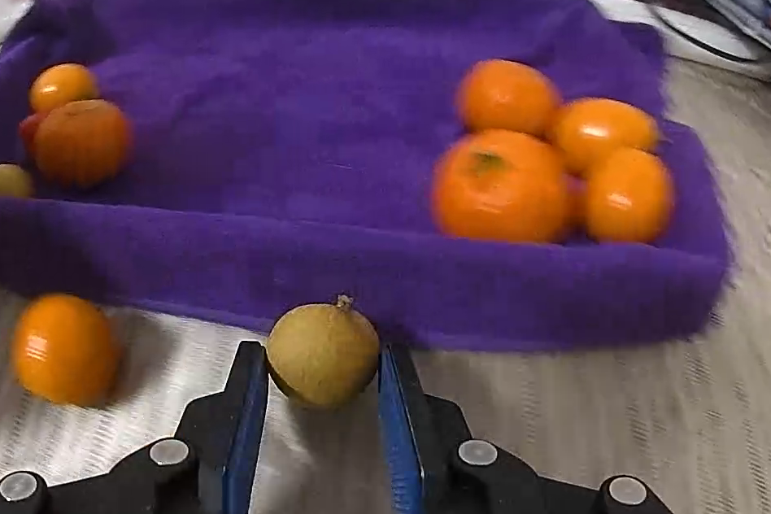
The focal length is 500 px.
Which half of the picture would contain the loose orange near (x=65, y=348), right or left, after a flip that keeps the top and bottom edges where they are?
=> right
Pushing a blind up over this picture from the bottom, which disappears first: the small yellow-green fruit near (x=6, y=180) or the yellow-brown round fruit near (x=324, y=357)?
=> the yellow-brown round fruit
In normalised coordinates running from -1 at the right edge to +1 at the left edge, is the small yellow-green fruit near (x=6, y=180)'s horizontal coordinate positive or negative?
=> positive
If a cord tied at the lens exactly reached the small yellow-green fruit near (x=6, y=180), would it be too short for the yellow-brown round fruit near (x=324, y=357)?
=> no
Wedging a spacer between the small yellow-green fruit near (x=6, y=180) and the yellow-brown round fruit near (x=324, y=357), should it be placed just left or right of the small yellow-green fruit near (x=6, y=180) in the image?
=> right
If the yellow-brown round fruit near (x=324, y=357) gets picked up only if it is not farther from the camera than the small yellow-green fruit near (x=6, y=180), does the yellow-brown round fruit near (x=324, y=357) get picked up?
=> yes
